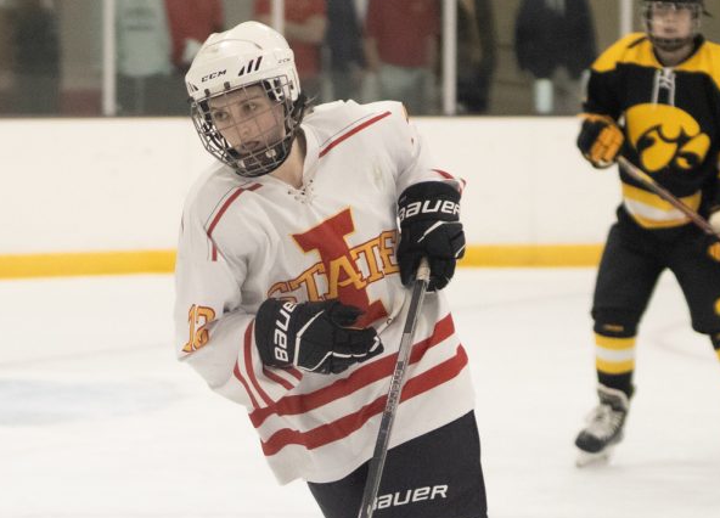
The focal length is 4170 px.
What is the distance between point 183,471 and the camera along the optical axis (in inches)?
366

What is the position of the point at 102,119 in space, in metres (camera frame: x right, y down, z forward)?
(-1.07, -0.58, 17.29)

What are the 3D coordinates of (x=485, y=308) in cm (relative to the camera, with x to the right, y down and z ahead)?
(46, 18, 1530)

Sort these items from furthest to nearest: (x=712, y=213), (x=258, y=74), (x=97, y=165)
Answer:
(x=97, y=165) > (x=712, y=213) > (x=258, y=74)

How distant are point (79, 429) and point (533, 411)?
128 cm

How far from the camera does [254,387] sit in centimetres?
507

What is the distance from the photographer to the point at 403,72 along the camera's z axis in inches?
719

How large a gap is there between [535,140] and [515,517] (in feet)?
32.5

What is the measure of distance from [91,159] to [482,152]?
182 cm

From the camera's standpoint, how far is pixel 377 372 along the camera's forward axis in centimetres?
519

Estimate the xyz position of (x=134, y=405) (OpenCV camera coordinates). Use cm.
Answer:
(-60, 39, 1116)

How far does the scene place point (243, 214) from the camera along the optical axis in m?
5.05

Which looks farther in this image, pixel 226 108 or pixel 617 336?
pixel 617 336

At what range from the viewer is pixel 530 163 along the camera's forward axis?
1810cm

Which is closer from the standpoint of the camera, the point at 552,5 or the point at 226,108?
the point at 226,108

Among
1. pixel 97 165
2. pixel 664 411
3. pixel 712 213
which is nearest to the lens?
pixel 712 213

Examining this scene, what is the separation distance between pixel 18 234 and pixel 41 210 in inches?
6.3

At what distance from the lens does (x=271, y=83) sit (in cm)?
492

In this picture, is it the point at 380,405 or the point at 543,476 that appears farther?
the point at 543,476

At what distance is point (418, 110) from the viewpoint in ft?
60.0

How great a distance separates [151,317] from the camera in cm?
1479

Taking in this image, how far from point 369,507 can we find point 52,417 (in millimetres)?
5770

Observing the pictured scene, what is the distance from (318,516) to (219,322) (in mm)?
3267
